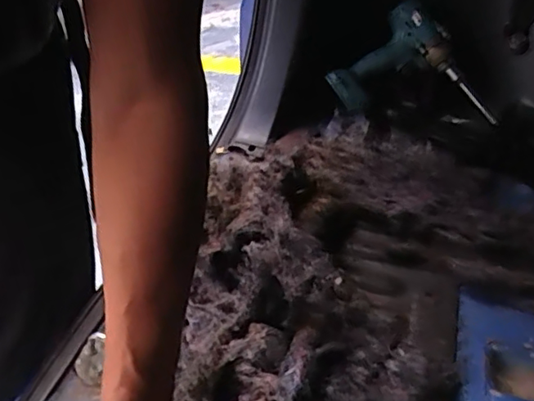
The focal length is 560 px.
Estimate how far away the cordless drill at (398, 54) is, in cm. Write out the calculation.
Opposite edges: (325, 76), (496, 124)
Physical span ≈ 29.6 cm
Span in pixels = √((496 − 325)² + (124 − 76)²) = 178 px
Depth = focal length × physical span / span in pixels = 560 × 29.6 / 178 = 93.1 cm
